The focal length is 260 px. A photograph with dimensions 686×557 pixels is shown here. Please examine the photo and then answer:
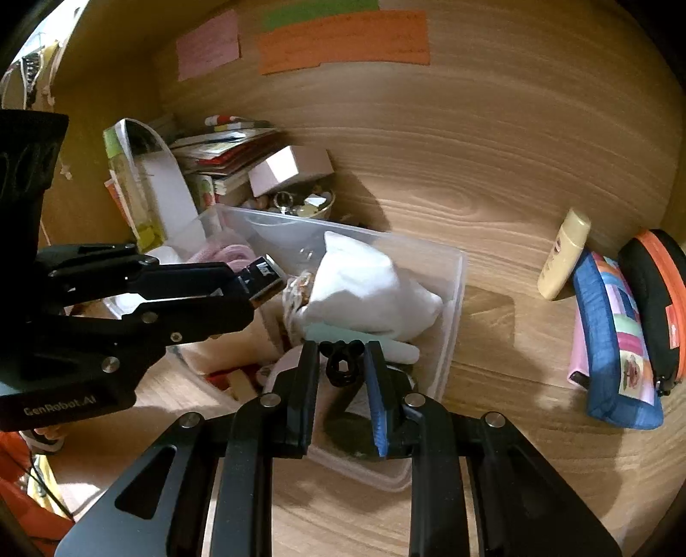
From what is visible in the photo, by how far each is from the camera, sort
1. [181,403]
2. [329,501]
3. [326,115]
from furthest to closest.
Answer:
[326,115] → [181,403] → [329,501]

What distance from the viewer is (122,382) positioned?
57 millimetres

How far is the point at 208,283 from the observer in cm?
13.1

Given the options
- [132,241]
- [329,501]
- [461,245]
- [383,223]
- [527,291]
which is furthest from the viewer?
[132,241]

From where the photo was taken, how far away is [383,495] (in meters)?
0.127

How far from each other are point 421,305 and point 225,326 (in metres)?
0.136

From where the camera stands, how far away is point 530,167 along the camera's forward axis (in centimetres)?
19.5

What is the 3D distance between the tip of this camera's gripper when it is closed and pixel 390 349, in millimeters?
40

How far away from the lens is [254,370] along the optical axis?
6.60 inches

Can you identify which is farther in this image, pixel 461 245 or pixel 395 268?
pixel 461 245

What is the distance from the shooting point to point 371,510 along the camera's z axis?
0.120 m

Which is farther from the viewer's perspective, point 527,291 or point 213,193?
point 213,193

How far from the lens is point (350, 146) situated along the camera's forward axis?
0.276 m

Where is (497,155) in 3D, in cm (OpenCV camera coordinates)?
(15.9, -13.0, 20.7)

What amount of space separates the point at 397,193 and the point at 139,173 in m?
0.359

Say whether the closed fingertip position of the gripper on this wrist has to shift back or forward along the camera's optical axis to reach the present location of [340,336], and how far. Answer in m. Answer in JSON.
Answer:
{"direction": "forward", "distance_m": 0.027}

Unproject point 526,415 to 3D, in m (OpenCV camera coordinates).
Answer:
(0.145, 0.101, 0.148)

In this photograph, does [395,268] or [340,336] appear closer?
[340,336]

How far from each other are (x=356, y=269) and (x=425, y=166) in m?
0.160

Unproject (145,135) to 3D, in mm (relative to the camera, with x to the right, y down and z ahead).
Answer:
(-224, -173, 208)

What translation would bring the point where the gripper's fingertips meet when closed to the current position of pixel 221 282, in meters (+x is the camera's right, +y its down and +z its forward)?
(-0.065, -0.038, 0.006)

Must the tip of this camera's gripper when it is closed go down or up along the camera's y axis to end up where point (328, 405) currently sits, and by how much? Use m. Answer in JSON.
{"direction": "down", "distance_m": 0.027}

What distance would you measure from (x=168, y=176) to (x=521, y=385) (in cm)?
42.2

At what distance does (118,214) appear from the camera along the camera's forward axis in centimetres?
33.3

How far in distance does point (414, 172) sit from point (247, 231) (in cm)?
19.2

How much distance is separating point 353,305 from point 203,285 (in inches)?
3.60

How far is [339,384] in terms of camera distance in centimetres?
11.5
